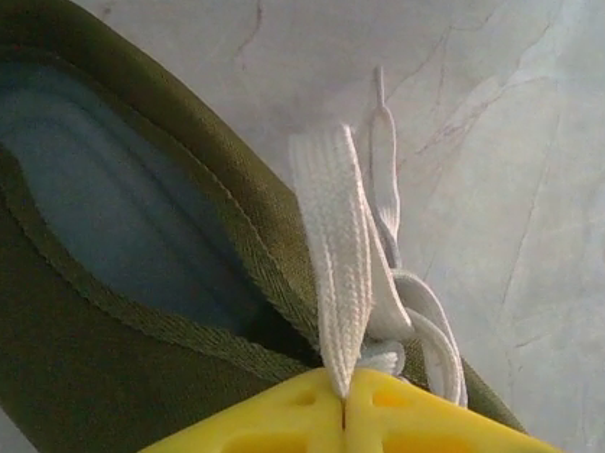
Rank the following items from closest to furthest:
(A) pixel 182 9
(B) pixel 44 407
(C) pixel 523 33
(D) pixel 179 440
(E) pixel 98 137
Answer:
(D) pixel 179 440 < (B) pixel 44 407 < (E) pixel 98 137 < (A) pixel 182 9 < (C) pixel 523 33

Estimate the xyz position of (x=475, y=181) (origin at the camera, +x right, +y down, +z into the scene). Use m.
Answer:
(0.074, -0.019, 0.236)

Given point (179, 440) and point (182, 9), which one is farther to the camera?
point (182, 9)

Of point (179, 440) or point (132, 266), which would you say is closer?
point (179, 440)

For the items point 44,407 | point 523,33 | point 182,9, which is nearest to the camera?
point 44,407

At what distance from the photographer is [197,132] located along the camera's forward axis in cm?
14.1

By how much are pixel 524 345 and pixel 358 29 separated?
0.483ft

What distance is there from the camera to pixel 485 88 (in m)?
0.25

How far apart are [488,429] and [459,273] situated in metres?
0.16

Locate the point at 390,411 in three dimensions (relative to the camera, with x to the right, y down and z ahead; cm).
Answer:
(1.2, 2.5, 7.7)

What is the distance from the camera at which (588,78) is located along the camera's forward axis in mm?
271

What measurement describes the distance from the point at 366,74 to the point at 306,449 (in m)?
0.18

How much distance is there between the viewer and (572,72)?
10.54 inches

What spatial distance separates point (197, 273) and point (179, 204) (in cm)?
2.2

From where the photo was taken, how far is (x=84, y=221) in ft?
0.56

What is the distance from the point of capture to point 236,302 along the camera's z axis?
178 mm

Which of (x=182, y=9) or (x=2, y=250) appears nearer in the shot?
(x=2, y=250)

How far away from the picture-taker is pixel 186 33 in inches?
7.84

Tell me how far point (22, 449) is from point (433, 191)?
0.16m

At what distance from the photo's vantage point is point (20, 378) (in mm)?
130

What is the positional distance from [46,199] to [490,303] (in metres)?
0.17

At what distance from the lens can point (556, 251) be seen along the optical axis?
246mm

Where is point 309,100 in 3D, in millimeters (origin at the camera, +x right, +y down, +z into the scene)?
(3, -48, 213)
